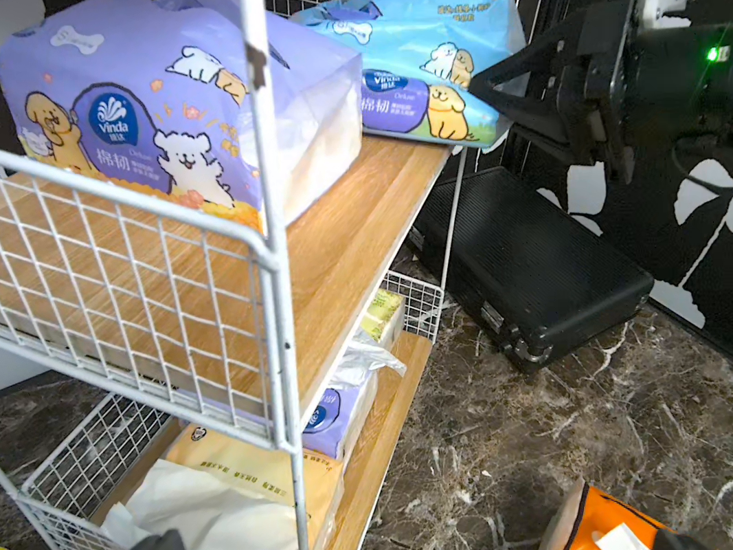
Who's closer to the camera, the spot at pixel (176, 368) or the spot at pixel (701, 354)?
the spot at pixel (176, 368)
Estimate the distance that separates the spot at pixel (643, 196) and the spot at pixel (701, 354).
238 millimetres
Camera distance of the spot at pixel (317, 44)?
238 millimetres
